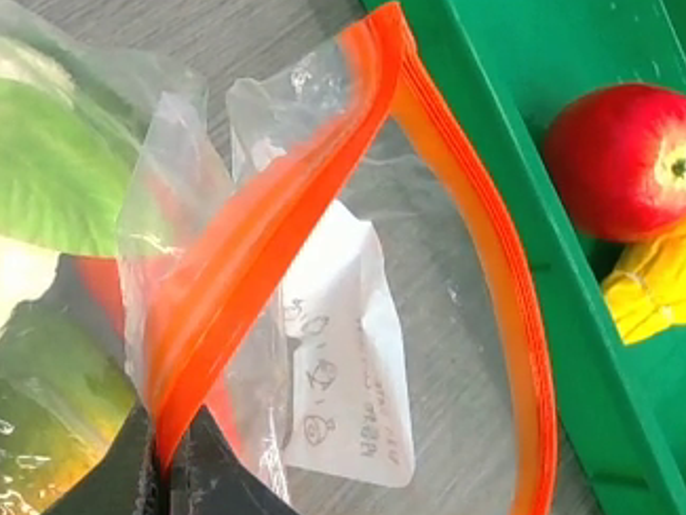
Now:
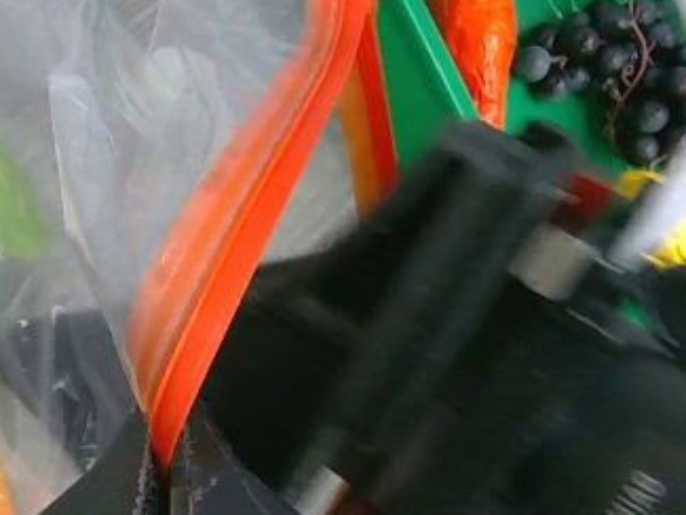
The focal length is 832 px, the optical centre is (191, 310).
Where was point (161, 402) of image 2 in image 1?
moved
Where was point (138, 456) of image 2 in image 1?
on the gripper
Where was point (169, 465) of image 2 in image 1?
on the gripper
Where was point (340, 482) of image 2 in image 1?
out of view
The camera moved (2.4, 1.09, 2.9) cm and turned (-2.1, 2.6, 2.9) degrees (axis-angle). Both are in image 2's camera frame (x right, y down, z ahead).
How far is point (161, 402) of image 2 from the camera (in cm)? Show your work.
Match in image 1: it moved, so can't triangulate
Depth by eye ≈ 11.6 cm
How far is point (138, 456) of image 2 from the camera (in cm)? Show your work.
Match in image 1: it moves with the camera, so can't triangulate
Depth by eye ≈ 11.3 cm
